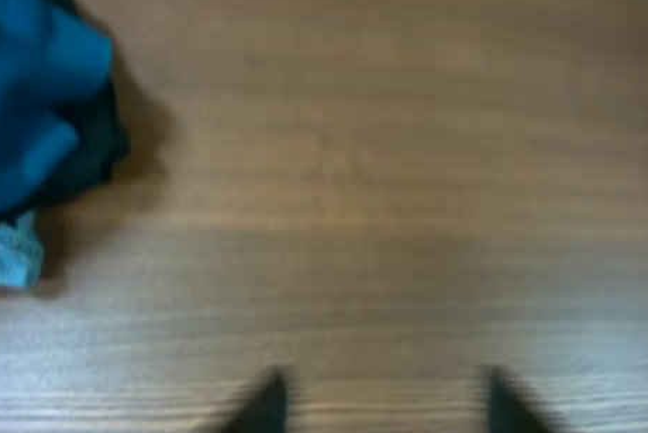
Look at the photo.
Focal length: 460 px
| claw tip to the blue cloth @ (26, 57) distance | 12.4 inches |
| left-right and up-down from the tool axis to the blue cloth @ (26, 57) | left 8.7 inches; up 1.7 inches |
